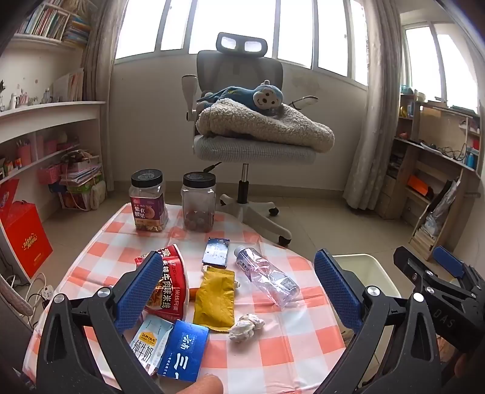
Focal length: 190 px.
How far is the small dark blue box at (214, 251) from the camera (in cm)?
46.3
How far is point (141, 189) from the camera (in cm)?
45.1
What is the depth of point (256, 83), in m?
0.948
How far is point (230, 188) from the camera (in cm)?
144.9
